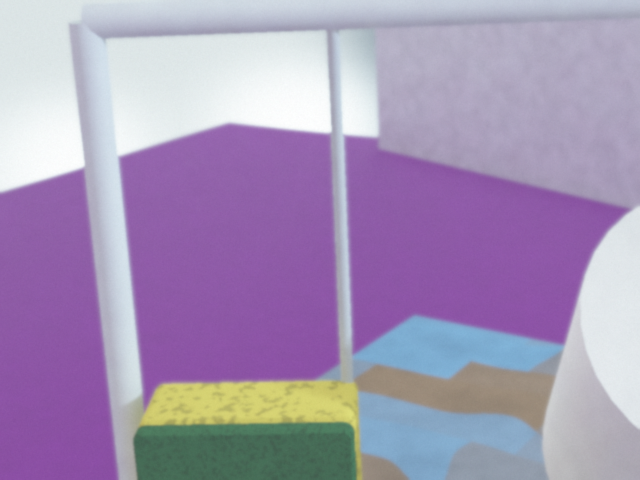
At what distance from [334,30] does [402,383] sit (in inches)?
24.08

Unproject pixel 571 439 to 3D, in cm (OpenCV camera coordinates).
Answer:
(7.7, 6.1, 34.3)

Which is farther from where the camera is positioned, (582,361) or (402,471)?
(402,471)

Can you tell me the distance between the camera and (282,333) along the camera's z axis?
339.1 centimetres

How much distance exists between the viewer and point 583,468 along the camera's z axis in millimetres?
343

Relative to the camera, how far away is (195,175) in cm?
530.8

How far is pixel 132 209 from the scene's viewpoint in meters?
4.790

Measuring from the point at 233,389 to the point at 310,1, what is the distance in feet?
0.394

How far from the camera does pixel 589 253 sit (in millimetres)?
3970

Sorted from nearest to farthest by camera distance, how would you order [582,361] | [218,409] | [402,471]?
1. [582,361]
2. [218,409]
3. [402,471]

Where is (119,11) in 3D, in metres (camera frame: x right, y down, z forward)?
(-0.056, -0.064, 0.312)

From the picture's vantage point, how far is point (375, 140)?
5.849 meters

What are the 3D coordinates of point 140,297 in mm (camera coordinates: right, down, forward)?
(-602, 193, 3747)

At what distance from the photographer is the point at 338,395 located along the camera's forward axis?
0.337 meters

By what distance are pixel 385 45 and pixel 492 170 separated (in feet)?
2.889

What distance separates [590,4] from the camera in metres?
0.303

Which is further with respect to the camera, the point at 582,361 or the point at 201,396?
the point at 201,396

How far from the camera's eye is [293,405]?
0.332 meters

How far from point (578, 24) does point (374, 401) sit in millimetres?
3874

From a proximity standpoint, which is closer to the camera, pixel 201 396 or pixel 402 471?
pixel 201 396

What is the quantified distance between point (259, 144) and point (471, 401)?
5.080 m

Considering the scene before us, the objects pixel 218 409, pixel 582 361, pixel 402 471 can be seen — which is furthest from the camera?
pixel 402 471

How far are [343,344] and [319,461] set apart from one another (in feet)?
0.128
